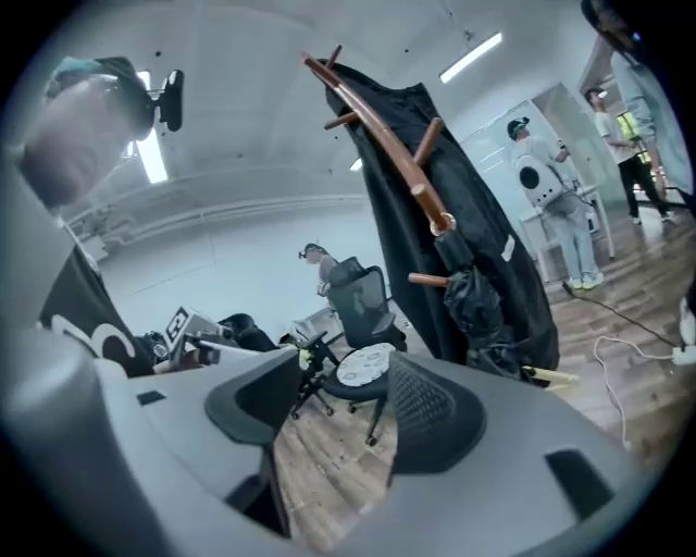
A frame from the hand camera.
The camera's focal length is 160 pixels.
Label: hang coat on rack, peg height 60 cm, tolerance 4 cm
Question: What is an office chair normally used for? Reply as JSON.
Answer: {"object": "office chair", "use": "sitting at a desk"}

Question: What is the distance between the camera and the umbrella @ (x=473, y=297)?
Answer: about 7.1 in

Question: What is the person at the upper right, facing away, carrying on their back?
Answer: A white backpack

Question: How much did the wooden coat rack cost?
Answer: I can't tell the coat rack's price from a photo.

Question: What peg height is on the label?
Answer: 60 cm

